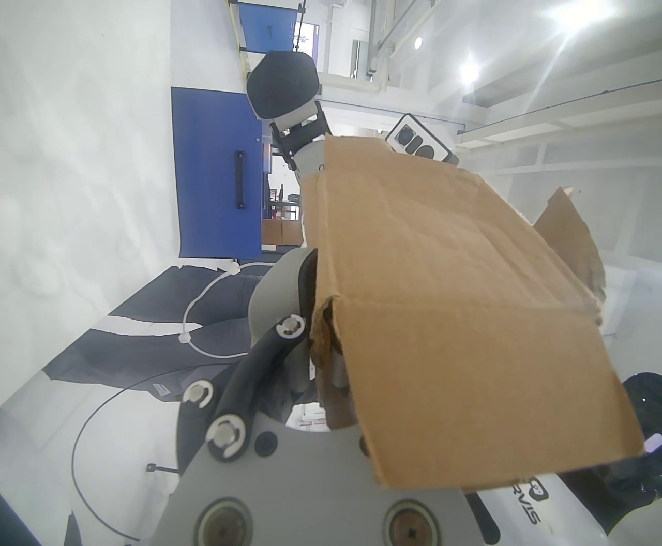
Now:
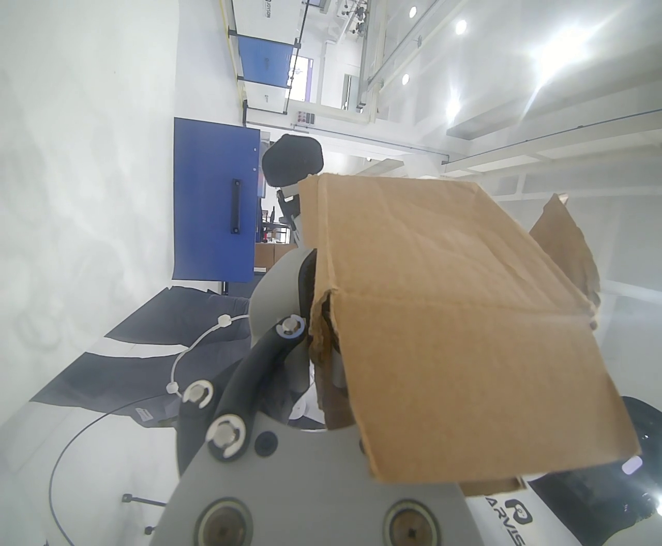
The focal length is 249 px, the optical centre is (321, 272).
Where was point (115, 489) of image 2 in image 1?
[139, 460]
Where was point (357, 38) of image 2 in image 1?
[365, 1]
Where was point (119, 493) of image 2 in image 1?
[143, 462]
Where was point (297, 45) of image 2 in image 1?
[301, 10]
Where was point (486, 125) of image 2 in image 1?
[505, 91]
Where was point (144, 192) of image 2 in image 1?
[143, 165]
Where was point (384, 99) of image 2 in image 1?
[395, 64]
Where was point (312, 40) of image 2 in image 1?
[317, 4]
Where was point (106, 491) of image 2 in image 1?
[131, 462]
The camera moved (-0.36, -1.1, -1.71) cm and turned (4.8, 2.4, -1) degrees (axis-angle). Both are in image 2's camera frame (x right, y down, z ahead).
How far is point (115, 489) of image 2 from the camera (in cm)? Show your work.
In image 1: (139, 460)
Lens distortion: too large to triangulate
Estimated depth ≈ 135.2 cm
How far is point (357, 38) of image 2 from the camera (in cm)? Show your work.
In image 1: (365, 1)
Lens distortion: too large to triangulate
Estimated depth ≈ 596.2 cm
